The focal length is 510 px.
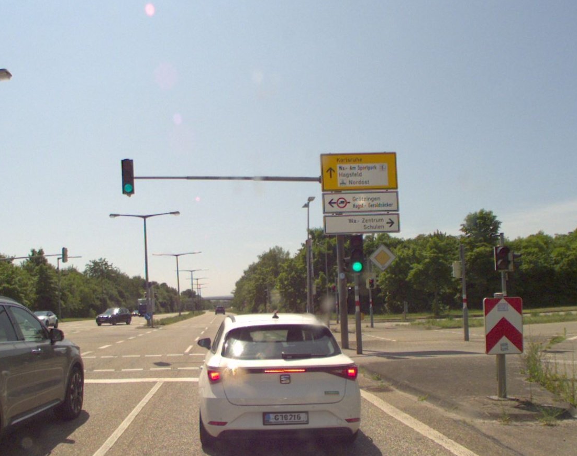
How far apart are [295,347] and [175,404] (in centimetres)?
351

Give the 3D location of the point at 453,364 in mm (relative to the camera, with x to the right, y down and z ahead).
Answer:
(3544, 2976, 11406)

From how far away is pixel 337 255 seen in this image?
6364 cm

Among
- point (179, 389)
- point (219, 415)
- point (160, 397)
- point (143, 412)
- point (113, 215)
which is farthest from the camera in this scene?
point (113, 215)

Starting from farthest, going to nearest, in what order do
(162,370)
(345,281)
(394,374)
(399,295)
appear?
(399,295) > (345,281) > (162,370) > (394,374)

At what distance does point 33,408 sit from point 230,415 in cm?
243

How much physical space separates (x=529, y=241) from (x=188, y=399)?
61.2 metres

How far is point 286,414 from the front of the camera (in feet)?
15.2

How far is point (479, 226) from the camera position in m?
59.7

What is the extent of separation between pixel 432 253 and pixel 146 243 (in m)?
25.2

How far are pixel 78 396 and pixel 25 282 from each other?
219 ft

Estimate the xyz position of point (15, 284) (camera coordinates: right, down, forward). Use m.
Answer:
(-34.72, 6.80, 59.87)

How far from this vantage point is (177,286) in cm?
6854

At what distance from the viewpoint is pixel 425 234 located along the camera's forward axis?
68829 millimetres

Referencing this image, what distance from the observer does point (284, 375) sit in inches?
183

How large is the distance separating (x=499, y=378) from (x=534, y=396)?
78.1 inches

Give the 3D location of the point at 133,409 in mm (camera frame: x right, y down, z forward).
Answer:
(-2326, 2630, 7018)

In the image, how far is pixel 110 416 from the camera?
665 cm

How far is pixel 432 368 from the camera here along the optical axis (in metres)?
10.6

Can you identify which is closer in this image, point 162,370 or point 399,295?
point 162,370

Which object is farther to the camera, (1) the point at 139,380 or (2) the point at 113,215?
(2) the point at 113,215

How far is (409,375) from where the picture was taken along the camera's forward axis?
9825mm

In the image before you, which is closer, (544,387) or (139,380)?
(544,387)
